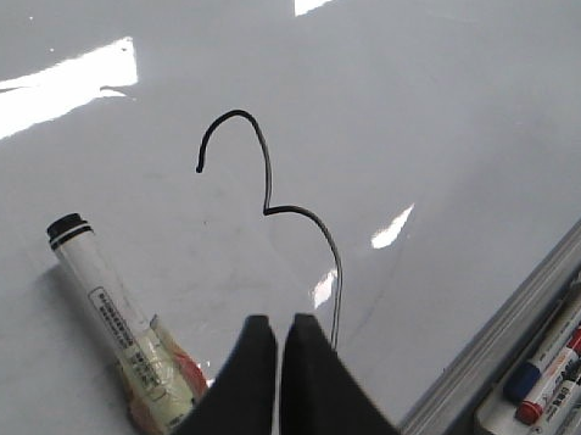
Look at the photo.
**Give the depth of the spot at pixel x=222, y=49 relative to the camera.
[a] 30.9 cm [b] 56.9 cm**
a

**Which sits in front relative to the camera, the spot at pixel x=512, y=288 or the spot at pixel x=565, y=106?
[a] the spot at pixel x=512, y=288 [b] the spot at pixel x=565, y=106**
a

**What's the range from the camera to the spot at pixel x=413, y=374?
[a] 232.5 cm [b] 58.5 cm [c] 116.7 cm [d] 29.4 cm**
d

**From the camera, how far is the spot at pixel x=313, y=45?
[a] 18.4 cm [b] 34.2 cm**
b

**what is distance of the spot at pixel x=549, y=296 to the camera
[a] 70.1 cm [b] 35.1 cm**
b

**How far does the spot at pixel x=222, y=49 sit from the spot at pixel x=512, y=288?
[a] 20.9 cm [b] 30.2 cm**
a

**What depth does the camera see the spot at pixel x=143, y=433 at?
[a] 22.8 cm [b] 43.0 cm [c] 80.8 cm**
a

